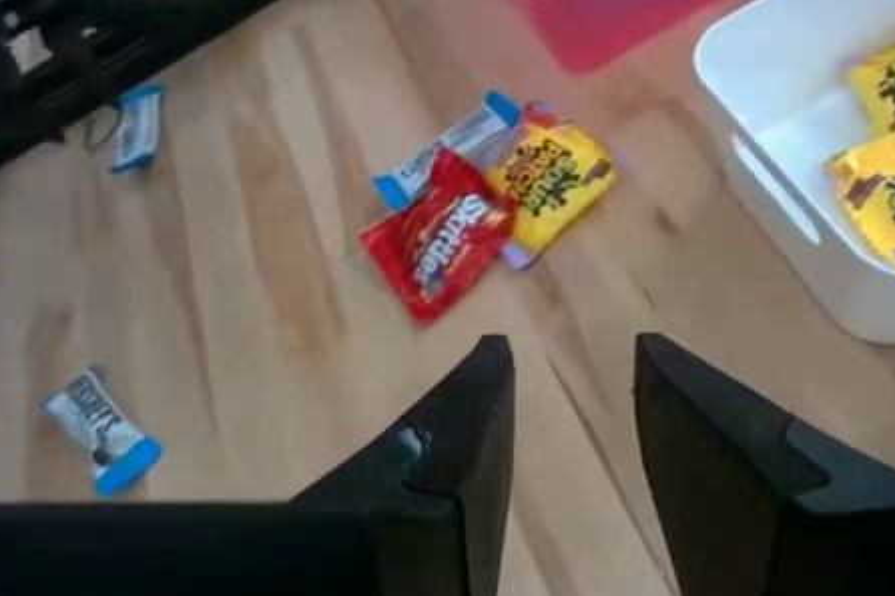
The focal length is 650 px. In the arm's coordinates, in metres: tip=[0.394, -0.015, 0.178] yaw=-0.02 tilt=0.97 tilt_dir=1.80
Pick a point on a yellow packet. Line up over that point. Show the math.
Yellow packet: pixel (554, 171)
Where the gripper would land: (710, 540)
Offset right in the image ≈ -0.051 m
Offset up in the image ≈ 0.177 m
Image right, in the arm's axes = (cos(yaw), sin(yaw)) = (cos(-0.02), sin(-0.02)) = (1.000, -0.020)
Image up, in the arm's axes = (-sin(yaw), cos(yaw)) = (0.020, 1.000)
Move = offset right × image right + offset up × image up = -0.051 × (1.000, -0.020) + 0.177 × (0.020, 1.000) = (-0.047, 0.178) m
New position = tip + move = (0.394, -0.015) + (-0.047, 0.178) = (0.347, 0.163) m
Length of the move = √((-0.047)² + 0.178²) = 0.184 m
Already lined up (within 0.02 m)? 0.184 ≥ 0.02, so no
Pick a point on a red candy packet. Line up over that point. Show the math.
Red candy packet: pixel (434, 245)
Where the gripper would land: (710, 540)
Offset right in the image ≈ -0.118 m
Offset up in the image ≈ 0.146 m
Image right, in the arm's axes = (cos(yaw), sin(yaw)) = (cos(-0.02), sin(-0.02)) = (1.000, -0.020)
Image up, in the arm's axes = (-sin(yaw), cos(yaw)) = (0.020, 1.000)
Move = offset right × image right + offset up × image up = -0.118 × (1.000, -0.020) + 0.146 × (0.020, 1.000) = (-0.115, 0.148) m
New position = tip + move = (0.394, -0.015) + (-0.115, 0.148) = (0.279, 0.133) m
Length of the move = √((-0.115)² + 0.148²) = 0.187 m
Already lined up (within 0.02 m)? 0.187 ≥ 0.02, so no
